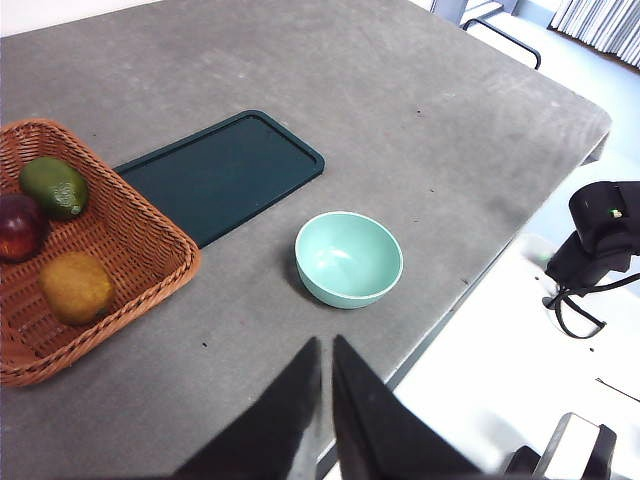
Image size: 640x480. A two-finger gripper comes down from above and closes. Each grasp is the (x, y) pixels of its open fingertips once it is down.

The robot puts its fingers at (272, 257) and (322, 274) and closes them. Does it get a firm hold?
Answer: Yes

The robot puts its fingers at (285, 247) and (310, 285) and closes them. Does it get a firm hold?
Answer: No

